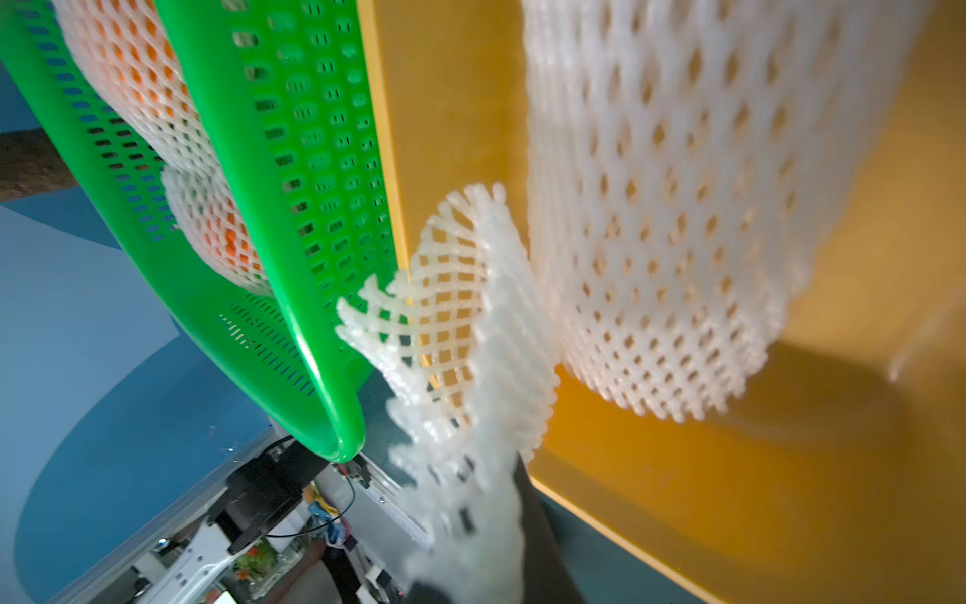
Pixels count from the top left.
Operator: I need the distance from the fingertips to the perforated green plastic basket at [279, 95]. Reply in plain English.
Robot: I'd put it at 11.0 cm.
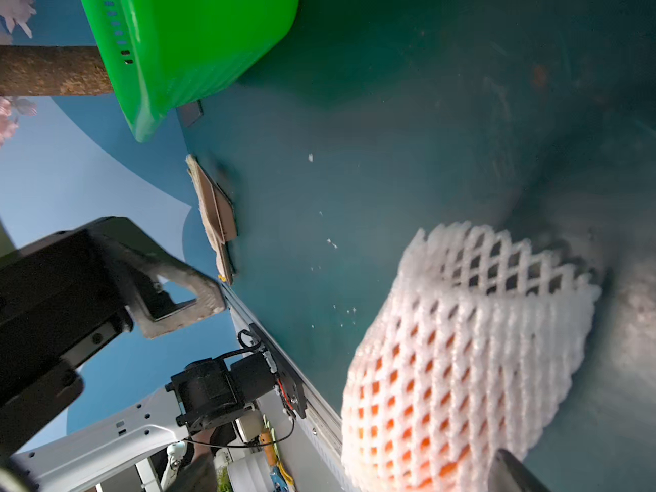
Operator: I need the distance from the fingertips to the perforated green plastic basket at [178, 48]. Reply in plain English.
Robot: I'd put it at 18.1 cm.
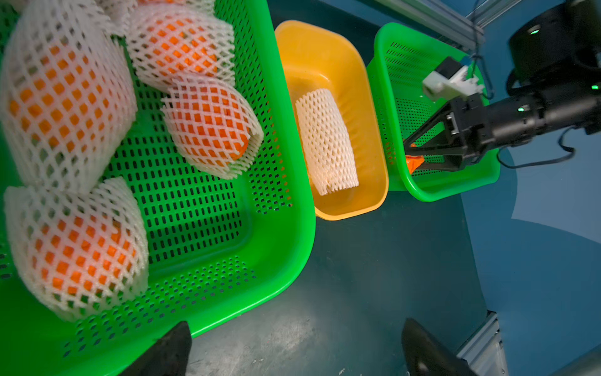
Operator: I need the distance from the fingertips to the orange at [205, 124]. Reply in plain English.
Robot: I'd put it at 16.8 cm.
